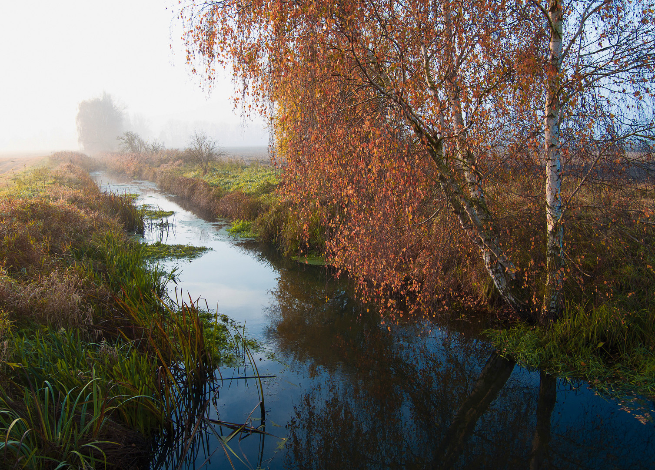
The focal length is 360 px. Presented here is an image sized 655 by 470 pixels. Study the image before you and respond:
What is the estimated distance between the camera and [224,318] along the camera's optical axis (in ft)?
21.3

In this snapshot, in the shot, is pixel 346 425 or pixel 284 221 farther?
pixel 284 221

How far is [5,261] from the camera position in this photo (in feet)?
16.4

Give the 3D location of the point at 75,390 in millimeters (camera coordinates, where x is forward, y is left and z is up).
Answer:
(3273, 2309, -1426)

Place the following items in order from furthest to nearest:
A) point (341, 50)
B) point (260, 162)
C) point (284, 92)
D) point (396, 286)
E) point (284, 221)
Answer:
1. point (260, 162)
2. point (284, 221)
3. point (396, 286)
4. point (284, 92)
5. point (341, 50)

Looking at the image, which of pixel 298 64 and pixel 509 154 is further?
pixel 509 154

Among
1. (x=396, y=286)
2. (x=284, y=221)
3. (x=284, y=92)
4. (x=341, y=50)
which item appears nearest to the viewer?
(x=341, y=50)

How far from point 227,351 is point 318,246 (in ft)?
16.3

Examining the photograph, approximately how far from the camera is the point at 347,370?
16.4 ft

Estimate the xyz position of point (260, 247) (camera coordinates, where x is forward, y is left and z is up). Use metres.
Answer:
(11.28, 2.13, -0.41)

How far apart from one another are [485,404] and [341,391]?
177 cm

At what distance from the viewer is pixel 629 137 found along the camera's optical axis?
4.43 meters

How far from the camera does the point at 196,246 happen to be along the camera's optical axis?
11.0 meters

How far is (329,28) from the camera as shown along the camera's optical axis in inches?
135

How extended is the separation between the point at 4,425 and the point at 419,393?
412 cm

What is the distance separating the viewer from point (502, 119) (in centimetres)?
480

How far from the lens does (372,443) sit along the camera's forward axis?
3.75 meters

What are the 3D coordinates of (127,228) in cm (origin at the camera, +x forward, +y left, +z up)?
(1205, 677, 21)

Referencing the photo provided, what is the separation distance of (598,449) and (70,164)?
99.6 ft

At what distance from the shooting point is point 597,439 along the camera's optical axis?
3.69 m

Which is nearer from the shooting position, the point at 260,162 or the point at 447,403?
the point at 447,403

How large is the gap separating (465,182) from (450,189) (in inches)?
24.9

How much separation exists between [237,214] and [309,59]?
1091 centimetres
